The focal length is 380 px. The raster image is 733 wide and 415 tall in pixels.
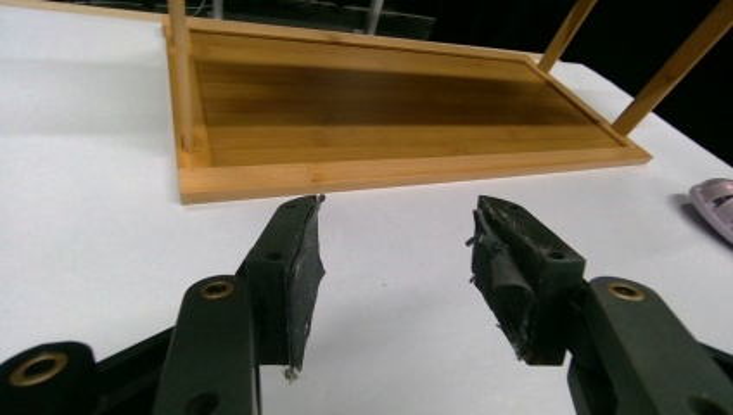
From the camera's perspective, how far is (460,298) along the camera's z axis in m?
0.221

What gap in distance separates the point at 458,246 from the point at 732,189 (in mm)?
280

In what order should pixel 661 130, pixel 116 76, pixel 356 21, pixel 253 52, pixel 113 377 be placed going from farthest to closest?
pixel 356 21 → pixel 661 130 → pixel 253 52 → pixel 116 76 → pixel 113 377

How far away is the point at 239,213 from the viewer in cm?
22.1

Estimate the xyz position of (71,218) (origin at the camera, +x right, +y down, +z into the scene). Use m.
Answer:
(-0.151, 0.006, 0.190)

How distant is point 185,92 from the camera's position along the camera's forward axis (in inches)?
8.02

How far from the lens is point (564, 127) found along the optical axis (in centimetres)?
41.2

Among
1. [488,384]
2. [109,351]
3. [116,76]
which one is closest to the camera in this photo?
[109,351]

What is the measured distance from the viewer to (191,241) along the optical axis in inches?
7.85

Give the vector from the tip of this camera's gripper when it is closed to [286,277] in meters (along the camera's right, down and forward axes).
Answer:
(-0.026, 0.006, -0.039)

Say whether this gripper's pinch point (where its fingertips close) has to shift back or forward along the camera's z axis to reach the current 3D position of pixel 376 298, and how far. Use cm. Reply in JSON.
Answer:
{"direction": "forward", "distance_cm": 9.3}

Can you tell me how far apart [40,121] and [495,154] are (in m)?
0.327

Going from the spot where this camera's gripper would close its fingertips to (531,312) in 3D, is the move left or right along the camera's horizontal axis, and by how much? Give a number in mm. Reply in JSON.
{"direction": "right", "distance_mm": 25}

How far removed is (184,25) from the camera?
180mm

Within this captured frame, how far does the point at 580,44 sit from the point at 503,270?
149.0 cm

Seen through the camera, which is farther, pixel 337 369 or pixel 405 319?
pixel 405 319

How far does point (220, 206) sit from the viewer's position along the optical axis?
22.0 centimetres

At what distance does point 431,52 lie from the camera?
45.4cm

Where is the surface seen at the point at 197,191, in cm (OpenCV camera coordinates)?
(-9.6, -1.0, 21.3)

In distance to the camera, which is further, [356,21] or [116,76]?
[356,21]

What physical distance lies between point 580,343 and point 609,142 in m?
0.421

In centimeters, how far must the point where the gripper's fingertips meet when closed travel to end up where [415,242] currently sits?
13.1

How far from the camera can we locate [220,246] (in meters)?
0.202

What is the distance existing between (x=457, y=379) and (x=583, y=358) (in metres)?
0.128

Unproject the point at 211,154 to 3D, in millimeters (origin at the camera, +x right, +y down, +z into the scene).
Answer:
(-99, -34, 239)

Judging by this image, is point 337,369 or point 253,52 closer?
point 337,369

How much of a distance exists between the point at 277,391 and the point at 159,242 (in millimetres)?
98
